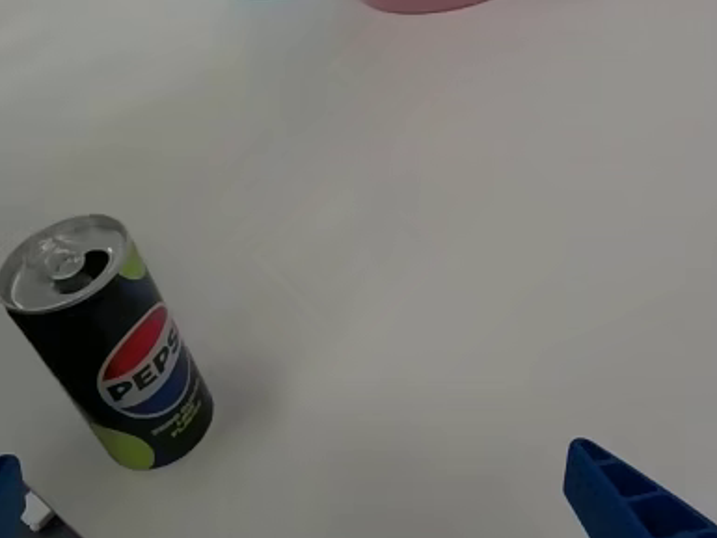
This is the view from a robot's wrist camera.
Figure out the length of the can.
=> 11.1 centimetres
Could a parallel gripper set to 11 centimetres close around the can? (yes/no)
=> yes
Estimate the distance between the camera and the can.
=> 26.4 centimetres
